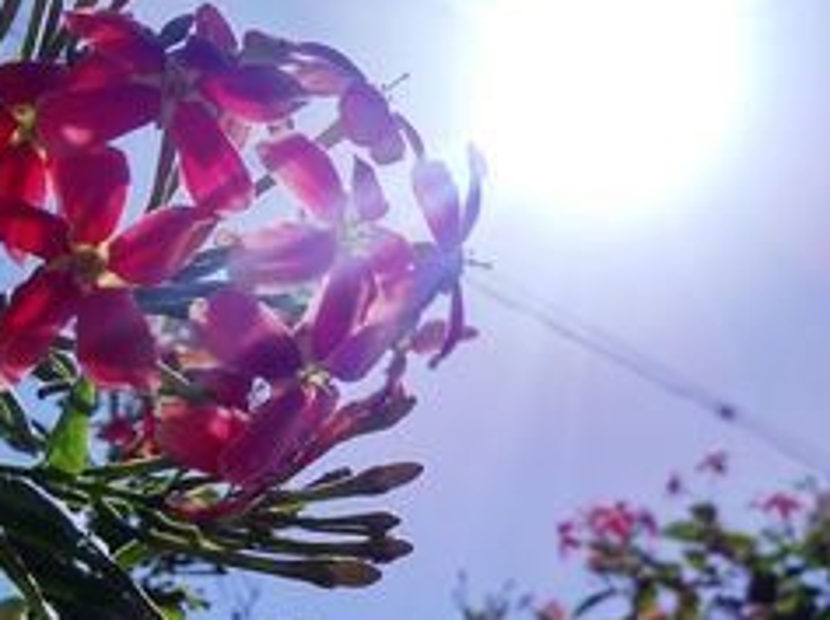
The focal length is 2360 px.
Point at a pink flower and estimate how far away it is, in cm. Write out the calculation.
Location: (85, 271)
Edge pixels: (85, 373), (103, 148)
Apparent size = √((103 - 85)² + (373 - 148)²) = 226 px
Physical size ≈ 3.7 cm
Distance = focal length · physical size / apparent size = 2360 · 3.7 / 226 = 38.6 cm
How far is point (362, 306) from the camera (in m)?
0.407
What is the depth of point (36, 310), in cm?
38.6
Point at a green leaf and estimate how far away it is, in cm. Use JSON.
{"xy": [71, 604], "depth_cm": 37.1}
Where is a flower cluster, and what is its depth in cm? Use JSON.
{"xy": [180, 239], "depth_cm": 39.5}
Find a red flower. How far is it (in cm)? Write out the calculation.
Location: (166, 99)
Edge pixels: (71, 71), (285, 117)
Apparent size = √((285 - 71)² + (117 - 71)²) = 219 px
Physical size ≈ 3.7 cm
Distance = focal length · physical size / apparent size = 2360 · 3.7 / 219 = 39.9 cm
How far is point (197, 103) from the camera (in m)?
0.404
